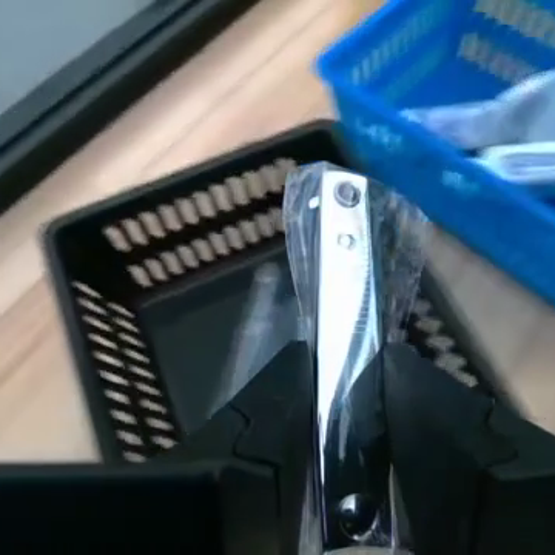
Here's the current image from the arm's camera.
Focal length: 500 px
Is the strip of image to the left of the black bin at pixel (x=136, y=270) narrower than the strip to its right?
yes
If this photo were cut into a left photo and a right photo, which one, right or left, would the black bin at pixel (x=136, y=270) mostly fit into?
left
